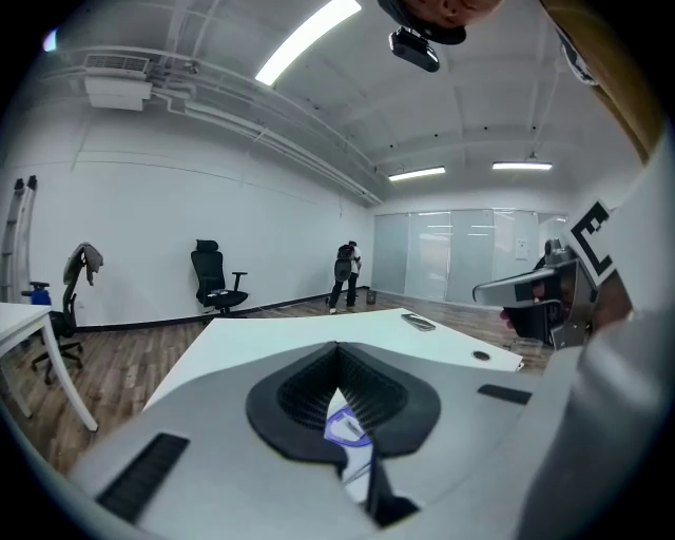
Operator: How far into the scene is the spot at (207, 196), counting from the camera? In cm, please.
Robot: 171 centimetres
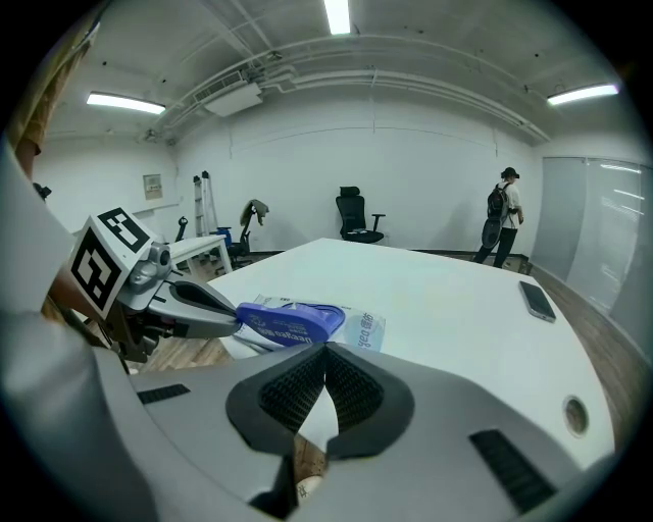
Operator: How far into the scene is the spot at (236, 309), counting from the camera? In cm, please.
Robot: 16 centimetres
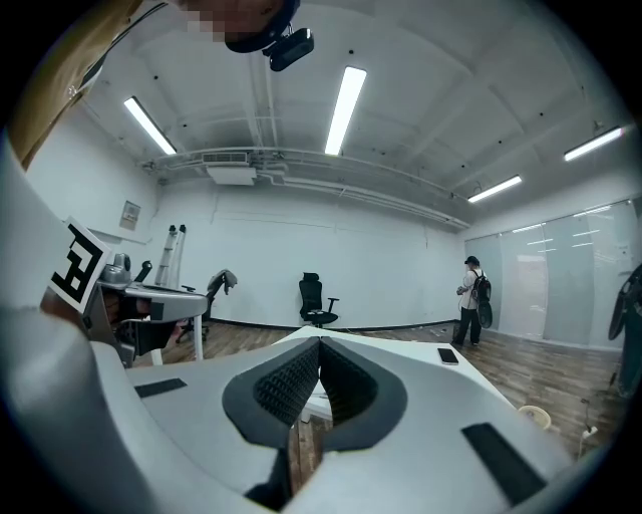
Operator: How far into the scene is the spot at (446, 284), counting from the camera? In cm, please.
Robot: 335 centimetres
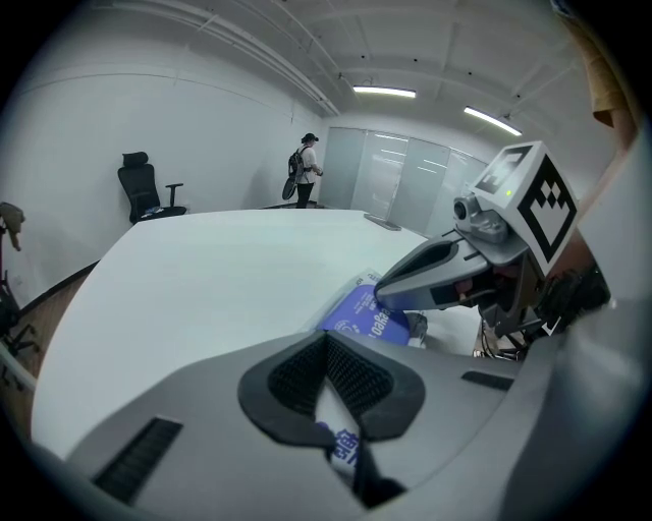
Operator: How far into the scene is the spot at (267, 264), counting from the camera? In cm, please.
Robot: 22 centimetres
